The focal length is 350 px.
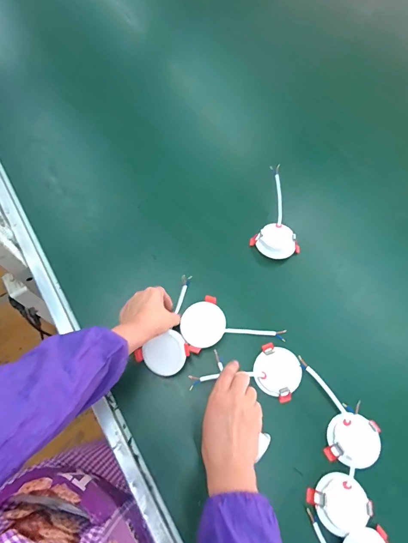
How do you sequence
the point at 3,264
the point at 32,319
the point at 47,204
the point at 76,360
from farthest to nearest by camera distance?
the point at 32,319 > the point at 47,204 > the point at 3,264 > the point at 76,360

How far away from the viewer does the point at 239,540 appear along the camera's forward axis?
31.9cm

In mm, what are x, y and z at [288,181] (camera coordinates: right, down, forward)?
(225, -239, 919)

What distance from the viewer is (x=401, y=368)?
85.2cm

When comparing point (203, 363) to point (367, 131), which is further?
point (367, 131)

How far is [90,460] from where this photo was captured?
623mm

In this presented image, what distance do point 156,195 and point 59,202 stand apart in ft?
0.706

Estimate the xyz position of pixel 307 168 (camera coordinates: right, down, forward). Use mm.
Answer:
(271, -270, 905)

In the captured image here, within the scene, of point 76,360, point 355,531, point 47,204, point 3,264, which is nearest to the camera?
point 76,360

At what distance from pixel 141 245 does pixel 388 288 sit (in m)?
0.616

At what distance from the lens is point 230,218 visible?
91.5 centimetres

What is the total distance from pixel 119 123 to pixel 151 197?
0.170 metres

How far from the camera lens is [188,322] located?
0.565m

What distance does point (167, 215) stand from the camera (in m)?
0.835

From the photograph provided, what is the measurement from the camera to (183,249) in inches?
34.78

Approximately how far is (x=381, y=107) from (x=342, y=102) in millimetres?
91

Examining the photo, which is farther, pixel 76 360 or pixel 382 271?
pixel 382 271

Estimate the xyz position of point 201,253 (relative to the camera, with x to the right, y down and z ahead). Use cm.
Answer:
(-0.6, -4.8, 90.7)

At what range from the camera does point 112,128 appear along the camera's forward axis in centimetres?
68.8

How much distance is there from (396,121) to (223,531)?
0.898m

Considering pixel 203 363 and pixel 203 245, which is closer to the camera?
pixel 203 363

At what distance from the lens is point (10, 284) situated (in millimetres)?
667
